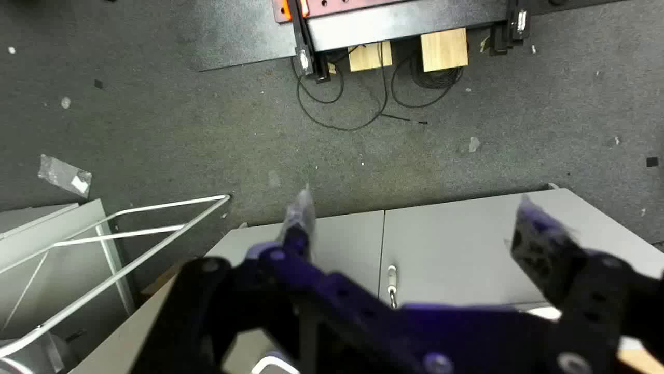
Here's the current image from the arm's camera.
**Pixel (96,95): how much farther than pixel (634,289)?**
Subtracting the depth of pixel (634,289) from that of pixel (96,95) gives 6 feet.

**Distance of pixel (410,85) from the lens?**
Pixel (410,85) is at a depth of 5 feet.

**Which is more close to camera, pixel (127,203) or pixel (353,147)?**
Comparing pixel (127,203) and pixel (353,147), the smaller distance from the camera belongs to pixel (353,147).

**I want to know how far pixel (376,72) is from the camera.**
Pixel (376,72) lies at roughly 5 feet from the camera.

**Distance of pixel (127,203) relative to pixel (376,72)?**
The real-world distance between pixel (376,72) and pixel (127,203) is approximately 5 feet.

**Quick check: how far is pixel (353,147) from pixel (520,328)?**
The 3D distance between pixel (353,147) and pixel (520,328) comes to 5 feet.

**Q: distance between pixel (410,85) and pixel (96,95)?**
distance from pixel (410,85) to pixel (96,95) is roughly 5 feet

